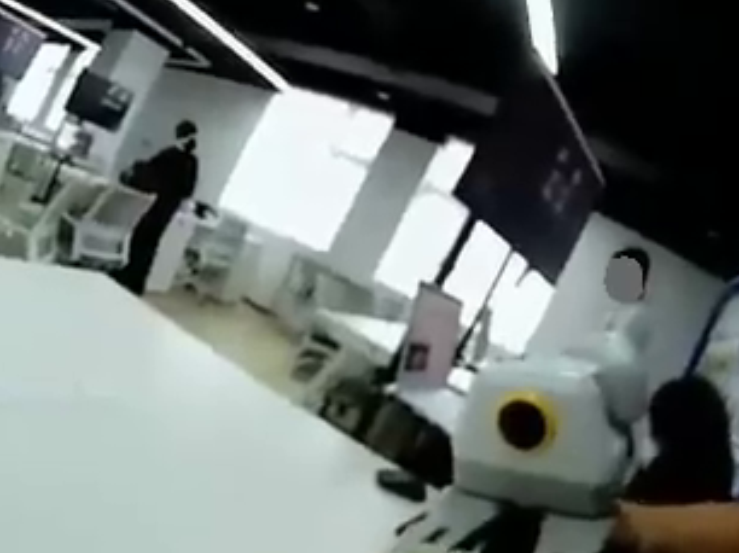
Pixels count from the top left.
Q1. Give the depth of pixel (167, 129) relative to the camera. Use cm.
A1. 547.8

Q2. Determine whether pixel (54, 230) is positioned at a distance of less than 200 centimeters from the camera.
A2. No

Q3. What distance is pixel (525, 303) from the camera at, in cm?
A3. 410.7

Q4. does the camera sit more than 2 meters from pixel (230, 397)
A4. No

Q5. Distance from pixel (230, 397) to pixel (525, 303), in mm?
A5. 3582

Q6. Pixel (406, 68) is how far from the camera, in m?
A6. 4.006

